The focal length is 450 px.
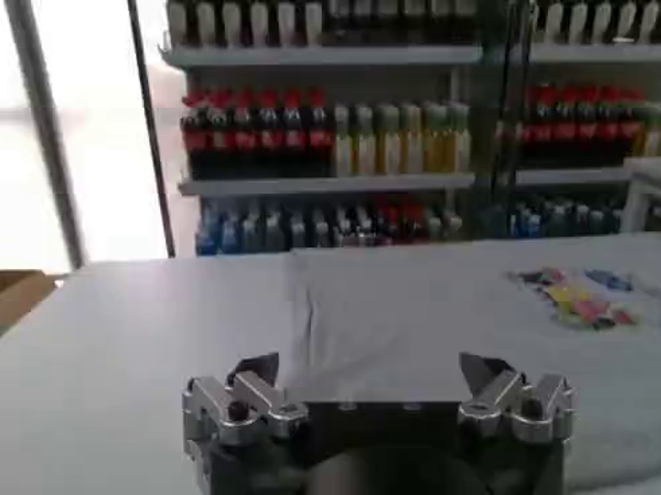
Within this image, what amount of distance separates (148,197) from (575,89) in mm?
1725

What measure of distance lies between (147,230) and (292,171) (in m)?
0.997

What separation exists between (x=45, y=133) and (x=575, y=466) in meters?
2.139

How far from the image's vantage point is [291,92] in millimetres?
1373

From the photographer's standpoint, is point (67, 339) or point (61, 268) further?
point (61, 268)

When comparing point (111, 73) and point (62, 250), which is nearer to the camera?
point (111, 73)

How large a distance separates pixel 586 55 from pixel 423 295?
120.1cm

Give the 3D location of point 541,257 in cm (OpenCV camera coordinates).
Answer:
(28.0, 1.3, 57.7)

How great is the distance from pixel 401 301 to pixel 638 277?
29.2 cm

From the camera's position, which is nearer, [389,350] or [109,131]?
[389,350]

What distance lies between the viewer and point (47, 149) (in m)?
1.863

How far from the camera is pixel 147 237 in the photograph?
6.691ft

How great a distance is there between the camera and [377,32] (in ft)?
4.177

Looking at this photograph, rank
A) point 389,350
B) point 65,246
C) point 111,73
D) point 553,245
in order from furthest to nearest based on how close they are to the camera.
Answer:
point 65,246 > point 111,73 > point 553,245 > point 389,350

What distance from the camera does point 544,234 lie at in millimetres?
1447

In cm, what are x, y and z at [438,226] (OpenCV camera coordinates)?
(34.7, -6.7, 141.9)

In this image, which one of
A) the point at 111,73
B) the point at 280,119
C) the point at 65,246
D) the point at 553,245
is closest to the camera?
the point at 553,245

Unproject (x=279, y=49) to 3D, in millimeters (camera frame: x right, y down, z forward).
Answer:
(-140, -545, 1228)

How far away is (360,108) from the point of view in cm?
134.7

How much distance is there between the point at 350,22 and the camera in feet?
4.120

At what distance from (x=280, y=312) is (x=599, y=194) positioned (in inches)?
61.59

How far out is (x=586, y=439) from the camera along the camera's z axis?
286 mm

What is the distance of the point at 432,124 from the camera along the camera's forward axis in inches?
52.60
